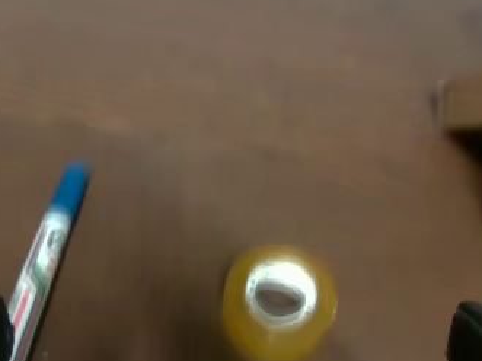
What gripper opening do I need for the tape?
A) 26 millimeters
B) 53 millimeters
B
